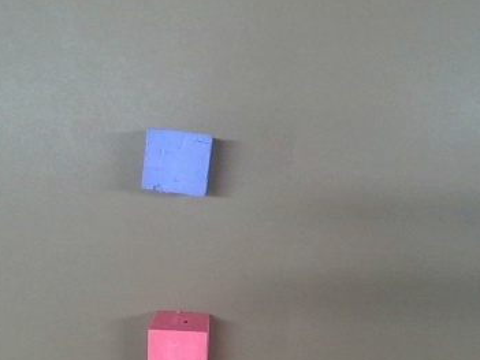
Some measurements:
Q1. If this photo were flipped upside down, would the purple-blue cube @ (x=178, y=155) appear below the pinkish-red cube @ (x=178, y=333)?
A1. Yes.

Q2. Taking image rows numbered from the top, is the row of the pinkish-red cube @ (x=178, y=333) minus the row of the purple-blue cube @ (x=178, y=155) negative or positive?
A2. Positive.

